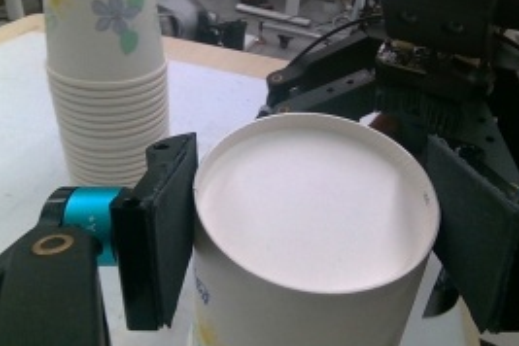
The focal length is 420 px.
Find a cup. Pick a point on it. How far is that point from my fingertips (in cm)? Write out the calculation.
Where the fingertips would meet: at (308, 189), depth ≈ 11.4 cm
Cup: at (315, 203), depth ≈ 9.4 cm
Ahead = object depth - fingertip depth = 9.4 - 11.4 = -2.0 cm
Right of the fingertips ≈ 0.0 cm
Down from the fingertips ≈ 0.2 cm
Distance = sqrt(ahead^2 + right^2 + down^2) = sqrt((-2.0)^2 + 0.0^2 + 0.2^2) = 2.0 cm
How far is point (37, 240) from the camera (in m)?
0.07
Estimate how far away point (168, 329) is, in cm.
23.1
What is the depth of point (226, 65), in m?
0.55
